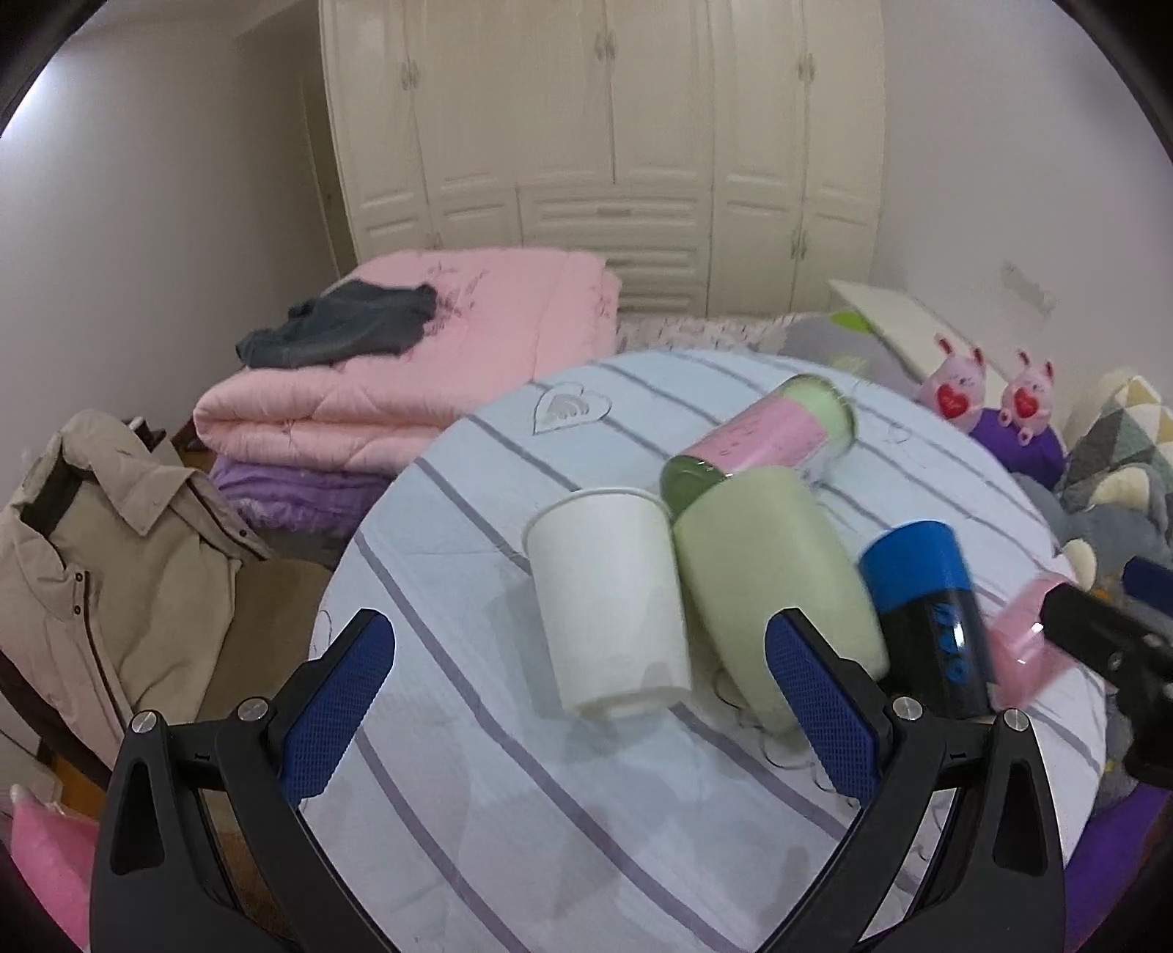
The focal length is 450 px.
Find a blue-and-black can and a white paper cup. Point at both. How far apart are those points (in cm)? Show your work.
Blue-and-black can: at (914, 570), depth: about 16.4 cm
White paper cup: at (600, 554), depth: about 18.3 cm
Offset in the image plane: about 14.7 cm
Depth offset = 18.3 - 16.4 = 1.9 cm
Total distance = sqrt(offset in the image plane^2 + depth offset^2) = sqrt(14.7^2 + 1.9^2) = 14.8 cm
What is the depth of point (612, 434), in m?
0.335
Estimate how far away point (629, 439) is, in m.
0.329
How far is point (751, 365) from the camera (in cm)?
40.2
